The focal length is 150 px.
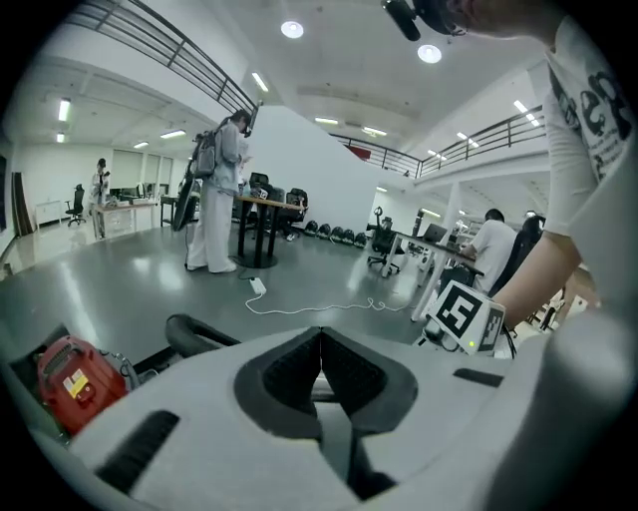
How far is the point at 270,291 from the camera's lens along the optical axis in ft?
4.231

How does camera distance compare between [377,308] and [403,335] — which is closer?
[403,335]

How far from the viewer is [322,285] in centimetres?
161.8

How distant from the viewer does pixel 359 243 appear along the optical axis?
411.8 centimetres

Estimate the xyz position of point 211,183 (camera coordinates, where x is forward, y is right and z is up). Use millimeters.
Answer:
(1012, -873, 575)

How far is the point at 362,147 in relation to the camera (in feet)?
16.945

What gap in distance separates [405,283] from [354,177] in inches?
124.05

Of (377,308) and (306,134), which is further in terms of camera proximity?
(306,134)

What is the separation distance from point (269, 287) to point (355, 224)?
345.3 cm

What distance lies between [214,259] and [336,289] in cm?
126.3

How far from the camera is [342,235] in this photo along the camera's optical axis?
4.147m

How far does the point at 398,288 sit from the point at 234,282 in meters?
2.051

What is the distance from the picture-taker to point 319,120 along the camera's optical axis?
6.897m

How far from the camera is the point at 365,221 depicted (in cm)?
420.1

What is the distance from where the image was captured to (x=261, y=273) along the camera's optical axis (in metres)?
1.552

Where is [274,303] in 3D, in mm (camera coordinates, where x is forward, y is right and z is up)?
(1150, -354, -406)

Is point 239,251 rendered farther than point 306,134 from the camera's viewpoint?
No

